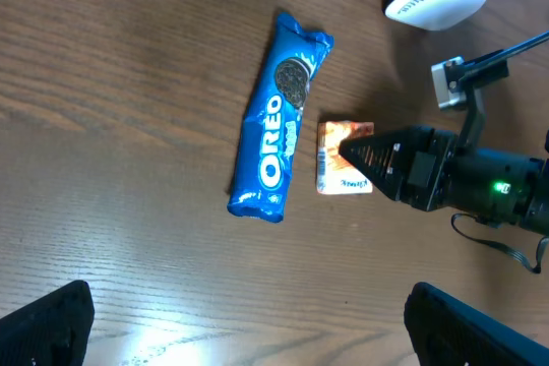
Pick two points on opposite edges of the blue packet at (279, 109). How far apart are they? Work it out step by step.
True size ≈ 18.7 cm
Endpoints: (249, 216), (303, 30)
Size in the image = √((303 − 249)² + (216 − 30)²) = 194 px
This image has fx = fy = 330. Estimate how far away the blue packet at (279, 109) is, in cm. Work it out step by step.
Depth = focal length × true size ÷ size in the image = 330 × 18.7 ÷ 194 = 31.8 cm
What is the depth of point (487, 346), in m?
0.064
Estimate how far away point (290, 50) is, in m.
0.309
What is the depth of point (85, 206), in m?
0.297
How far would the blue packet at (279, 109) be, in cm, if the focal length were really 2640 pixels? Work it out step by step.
Depth = focal length × true size ÷ size in the image = 2640 × 18.7 ÷ 194 = 254.5 cm
